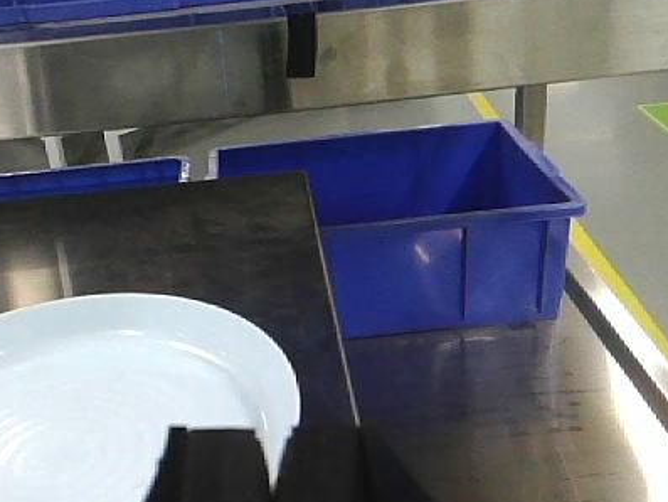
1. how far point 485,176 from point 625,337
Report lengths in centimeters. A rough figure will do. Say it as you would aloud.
thirty-three centimetres
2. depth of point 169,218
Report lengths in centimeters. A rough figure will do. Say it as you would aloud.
fifty-one centimetres
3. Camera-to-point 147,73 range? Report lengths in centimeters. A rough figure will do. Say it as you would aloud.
fifty-one centimetres
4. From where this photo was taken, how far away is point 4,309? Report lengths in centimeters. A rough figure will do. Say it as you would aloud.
forty-two centimetres
